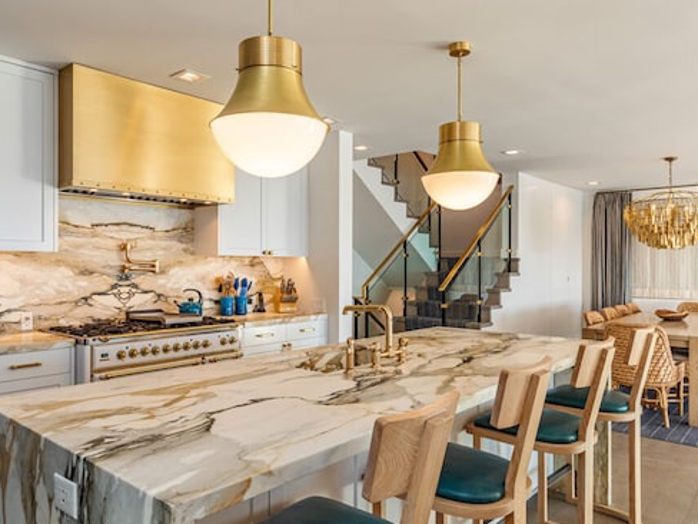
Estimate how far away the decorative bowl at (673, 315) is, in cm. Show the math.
Edge pixels: (654, 313), (687, 316)
Actual size ≈ 36.3 cm
Size in pixels = √((687 − 654)² + (316 − 313)²) = 33 px
Focal length ≈ 560 px
Distance = focal length × actual size ÷ size in pixels = 560 × 36.3 ÷ 33 = 616.0 cm
